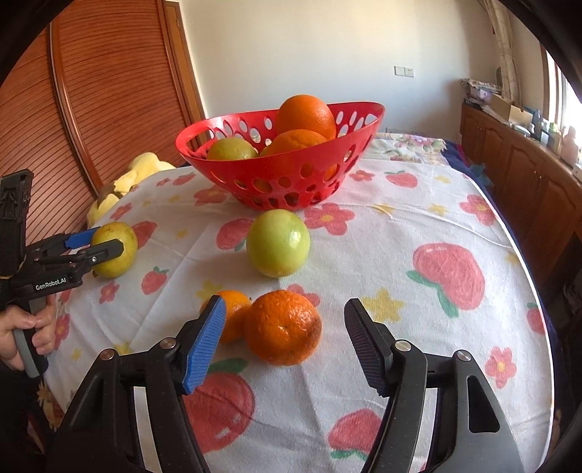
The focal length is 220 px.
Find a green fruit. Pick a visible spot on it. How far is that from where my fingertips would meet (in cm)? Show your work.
Where the fingertips would meet: pixel (287, 302), depth ≈ 12.9 cm
Green fruit: pixel (277, 238), depth ≈ 16.0 cm
Forward = object depth - fingertip depth = 16.0 - 12.9 = 3.1 cm
Right of the fingertips ≈ -0.7 cm
Down from the fingertips ≈ -3.8 cm
Distance = √(forward² + right² + down²) = √(3.1² + (-0.7)² + (-3.8)²) = 5.0 cm
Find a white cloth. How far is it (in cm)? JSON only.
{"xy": [312, 416], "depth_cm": 10.2}
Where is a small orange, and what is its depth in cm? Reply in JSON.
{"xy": [282, 322], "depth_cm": 11.6}
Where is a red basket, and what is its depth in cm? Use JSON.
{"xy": [295, 179], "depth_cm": 18.7}
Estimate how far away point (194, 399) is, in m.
0.11
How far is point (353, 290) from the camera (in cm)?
16.6
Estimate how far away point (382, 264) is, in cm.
17.9
